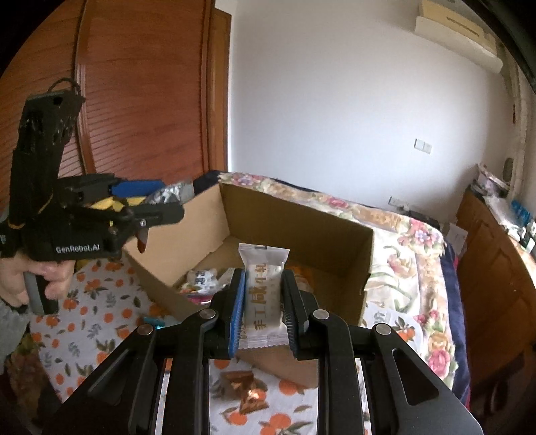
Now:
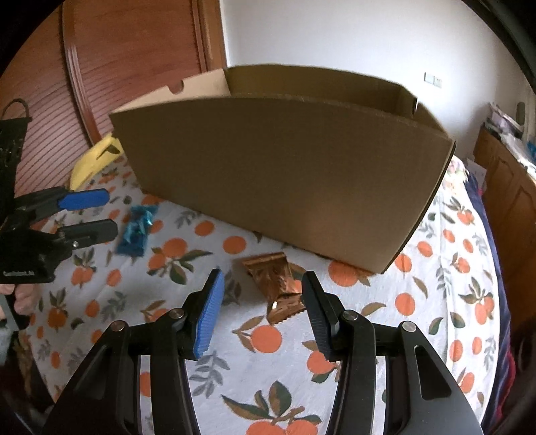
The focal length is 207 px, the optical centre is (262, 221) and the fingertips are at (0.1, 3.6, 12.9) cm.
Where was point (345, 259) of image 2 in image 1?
[291, 378]
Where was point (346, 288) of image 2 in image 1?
[288, 395]
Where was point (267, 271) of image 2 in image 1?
[241, 384]
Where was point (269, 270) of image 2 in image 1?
[242, 384]
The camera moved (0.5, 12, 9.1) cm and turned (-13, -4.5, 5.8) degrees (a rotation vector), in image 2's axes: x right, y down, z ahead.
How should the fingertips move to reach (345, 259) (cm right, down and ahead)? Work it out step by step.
Match in image 1: (291, 378)
Lens distortion: too large to triangulate
Depth: about 15.4 cm
Right of the camera: about 6.6 cm
Down from the camera: about 3.1 cm
From the fingertips = (right, down, depth) - fingertips = (6.6, 3.1, 15.4) - (0.1, 3.6, 12.9) = (6.5, -0.5, 2.5) cm
Between the fingers? no
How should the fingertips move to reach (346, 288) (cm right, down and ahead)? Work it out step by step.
Match in image 1: (288, 395)
Lens distortion: too large to triangulate
Depth: about 14.6 cm
Right of the camera: about 6.5 cm
Down from the camera: about 5.3 cm
From the fingertips = (right, down, depth) - fingertips = (6.5, 5.3, 14.6) - (0.1, 3.6, 12.9) = (6.4, 1.7, 1.7) cm
Between the fingers? no
